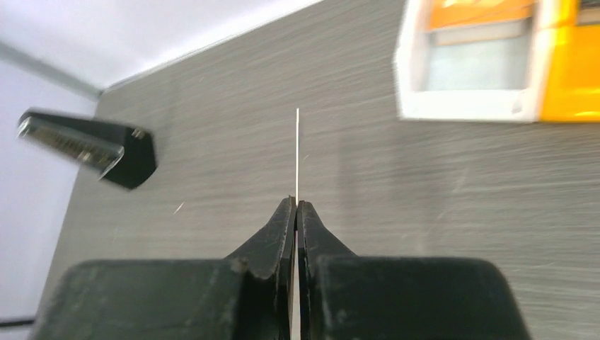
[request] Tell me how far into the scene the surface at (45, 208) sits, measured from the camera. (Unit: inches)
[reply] Roughly 29.1 in from the viewpoint.
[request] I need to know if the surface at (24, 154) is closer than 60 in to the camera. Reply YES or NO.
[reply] YES
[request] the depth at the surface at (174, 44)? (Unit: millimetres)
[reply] 651 mm or so.
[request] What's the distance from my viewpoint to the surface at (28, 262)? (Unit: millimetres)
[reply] Roughly 705 mm from the viewpoint.
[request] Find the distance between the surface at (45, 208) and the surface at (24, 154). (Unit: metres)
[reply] My estimate is 0.137 m.
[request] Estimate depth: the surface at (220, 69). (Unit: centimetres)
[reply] Estimated at 57.9 cm.
